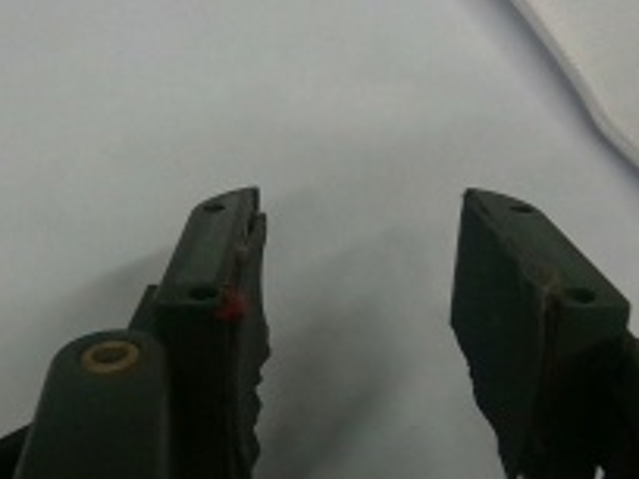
For this image, determine the depth of the point at (555,458). Tell me briefly.

About 7.9 centimetres.

which one is more distant the point at (86,389) or the point at (136,298)
Answer in a sentence.

It would be the point at (136,298).

Work out how far the point at (108,286) is from the camera's viewpoint. Answer in a sentence.

I'd estimate 13.3 centimetres.

Which is the more faraway one, the point at (518,4) or the point at (267,386)? Answer in a sentence.

The more distant is the point at (518,4).

